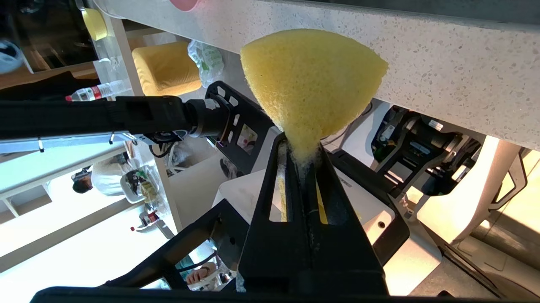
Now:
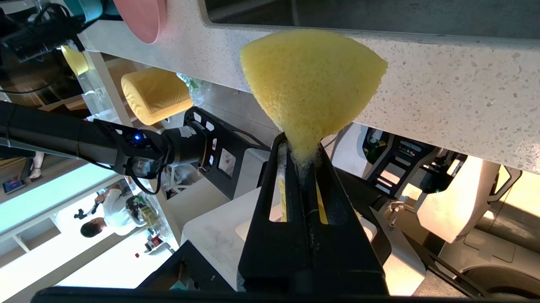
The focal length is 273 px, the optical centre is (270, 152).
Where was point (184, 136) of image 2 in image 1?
[209, 108]
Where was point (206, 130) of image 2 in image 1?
[230, 105]
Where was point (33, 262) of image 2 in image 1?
[22, 227]
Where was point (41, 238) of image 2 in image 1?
[31, 204]
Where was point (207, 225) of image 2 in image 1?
[241, 188]
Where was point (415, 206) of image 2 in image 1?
[415, 208]
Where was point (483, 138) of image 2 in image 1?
[530, 126]
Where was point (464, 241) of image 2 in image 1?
[458, 246]
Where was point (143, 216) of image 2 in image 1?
[143, 190]
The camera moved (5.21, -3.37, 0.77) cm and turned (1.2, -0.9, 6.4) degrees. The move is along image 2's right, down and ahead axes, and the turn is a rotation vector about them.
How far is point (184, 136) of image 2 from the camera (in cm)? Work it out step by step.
In image 1: (209, 108)
Lens distortion: small
Corrected for the turn = (209, 108) rotated by (-1.2, 0.9, -6.4) degrees = (209, 121)
Disparity in x = 209 - 184 = 25 px
Pixels from centre = 209 - 270 = -61 px
Depth = (focal length * move right - pixels from centre * move ahead) / disparity = (273 * 5.21 - (-61) * 0.77) / 25 = (1422.33 - (-46.97)) / 25 = 1469.3 / 25 = 58.8 cm
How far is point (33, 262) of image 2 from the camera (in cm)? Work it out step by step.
In image 1: (22, 227)
Lens distortion: small
Corrected for the turn = (22, 227) rotated by (-1.2, 0.9, -6.4) degrees = (38, 259)
Disparity in x = 38 - 33 = 5 px, too small to triangulate
Depth by eye ~ 327.2 cm
